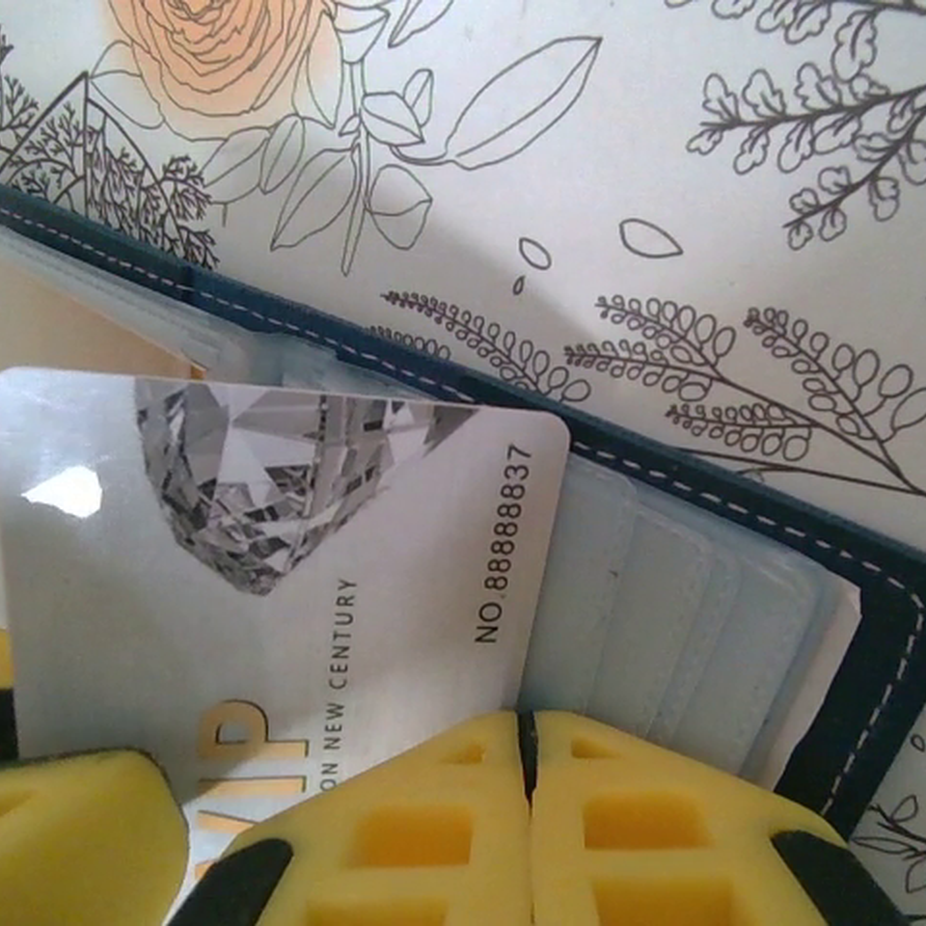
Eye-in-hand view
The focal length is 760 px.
| gripper-frame in-plane gripper move to the white-grey card at pixel (247, 581) (millimetres; count right and up as positive) | -29, +29 |
| the white-grey card at pixel (247, 581) z-depth (millimetres) | 76 |
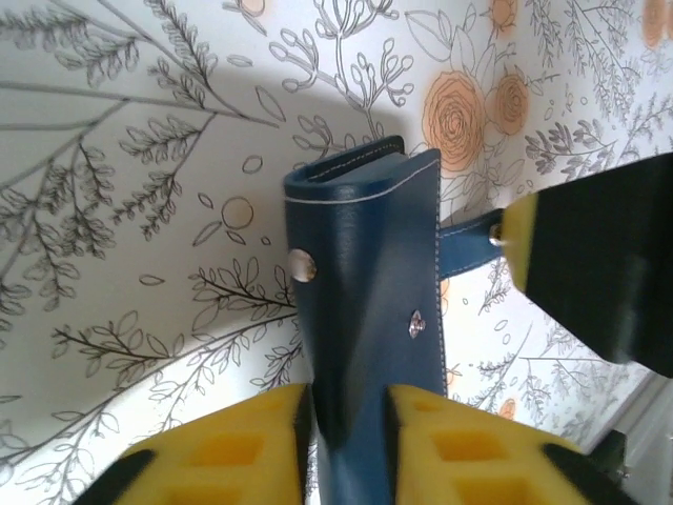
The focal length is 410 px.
| gripper-frame in-plane gripper move to the card holder at pixel (368, 274) (millimetres; count right and up as positive) | +5, +27 |
| the card holder at pixel (368, 274) z-depth (millimetres) | 94 |
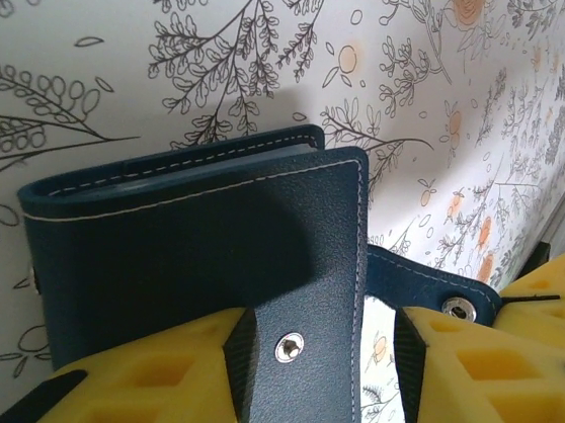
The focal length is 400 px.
| gripper-frame in-plane gripper move to the cover at pixel (193, 251) (millimetres; positive means right and up) | -27, +24 |
| the cover at pixel (193, 251) z-depth (millimetres) | 80 |
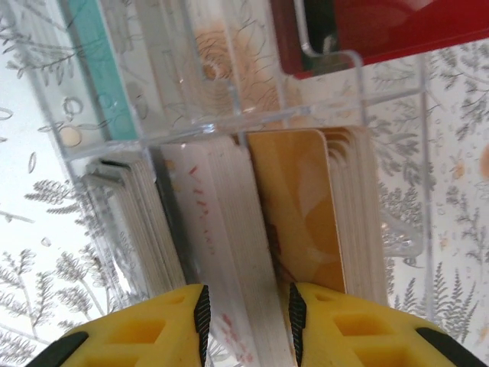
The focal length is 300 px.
| gripper-frame in-plane gripper move to the tan-orange card at pixel (302, 207) (millimetres; count right and up as positive) | +14, +30 |
| the tan-orange card at pixel (302, 207) z-depth (millimetres) | 84 |
